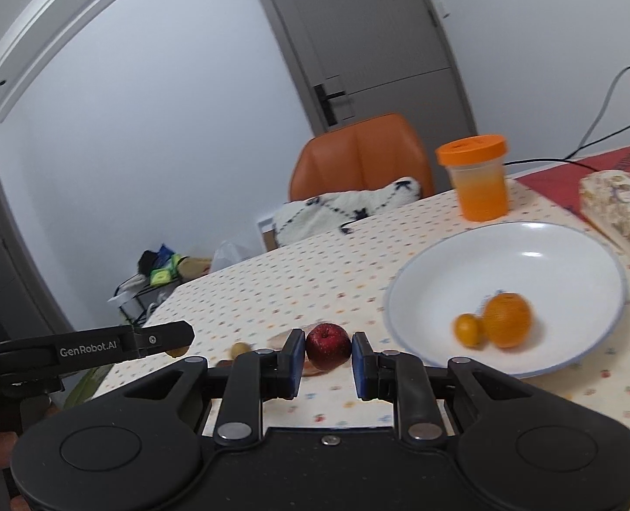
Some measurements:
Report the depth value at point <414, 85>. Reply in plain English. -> The distance from the camera to point <414, 85> comes out to 148.8 cm.
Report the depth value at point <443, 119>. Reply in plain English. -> The distance from the camera to point <443, 119> comes out to 154.6 cm.
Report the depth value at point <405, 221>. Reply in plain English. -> The distance from the camera to point <405, 221> comes out to 50.3 cm.
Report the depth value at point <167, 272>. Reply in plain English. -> The distance from the camera to point <167, 272> comes out to 179.6 cm.
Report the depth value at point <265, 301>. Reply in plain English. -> The distance from the camera to point <265, 301> comes out to 43.9 cm.
